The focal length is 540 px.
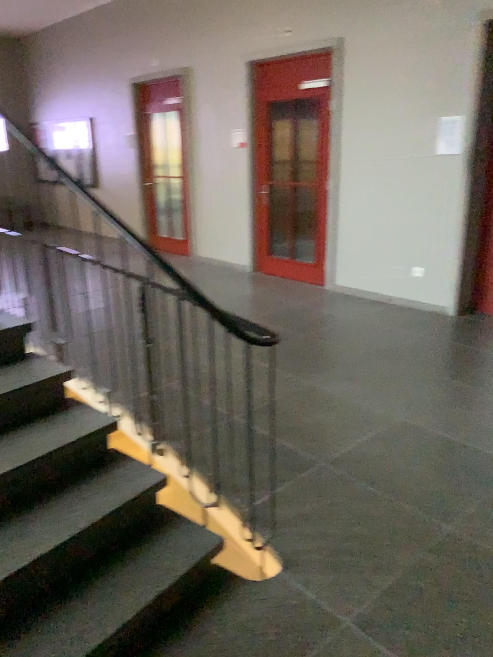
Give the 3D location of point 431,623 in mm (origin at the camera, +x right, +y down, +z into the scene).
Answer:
(616, 1001, 1795)

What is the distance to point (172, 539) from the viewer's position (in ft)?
6.59

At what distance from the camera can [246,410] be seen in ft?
8.48

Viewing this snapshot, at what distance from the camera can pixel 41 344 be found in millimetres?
4051

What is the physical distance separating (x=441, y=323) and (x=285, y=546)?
10.2 feet

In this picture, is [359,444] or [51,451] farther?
[359,444]

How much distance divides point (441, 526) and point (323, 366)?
1.73 metres

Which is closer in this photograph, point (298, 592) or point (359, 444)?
point (298, 592)

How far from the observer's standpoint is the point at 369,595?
1909mm

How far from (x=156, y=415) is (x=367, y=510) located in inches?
50.9

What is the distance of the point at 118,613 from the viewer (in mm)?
1701

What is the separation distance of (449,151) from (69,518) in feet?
14.2

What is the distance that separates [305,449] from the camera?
285 cm

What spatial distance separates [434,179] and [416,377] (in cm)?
214

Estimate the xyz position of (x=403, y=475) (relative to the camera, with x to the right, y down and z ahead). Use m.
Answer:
(0.76, 0.74, 2.61)

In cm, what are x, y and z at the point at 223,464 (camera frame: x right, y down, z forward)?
(-11, 71, 269)

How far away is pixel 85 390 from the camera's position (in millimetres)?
3682

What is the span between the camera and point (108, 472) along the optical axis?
2.21m

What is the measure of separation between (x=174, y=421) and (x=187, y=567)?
1.25 m

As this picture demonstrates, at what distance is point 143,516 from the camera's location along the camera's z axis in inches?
83.2
